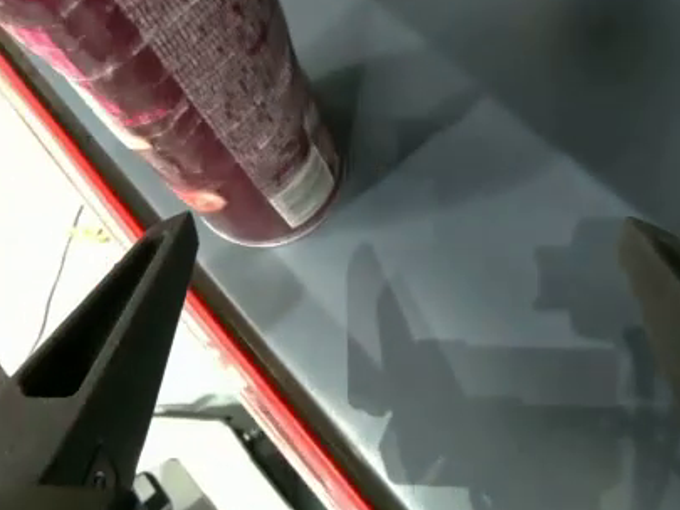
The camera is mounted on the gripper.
Input: How far into the scene is the spot at (4, 245), counting from the camera, in centimeters?
Output: 126.2 cm.
Input: What's the camera depth reading for the spot at (491, 272), in centimeters?
Output: 22.5 cm.
Input: Say how much deeper the spot at (558, 99) sits than the spot at (51, 44). In centimeters, please.
Output: 13.5 cm.
Input: i need the depth for the spot at (135, 277)
In centimeters, please.
Output: 10.3 cm.
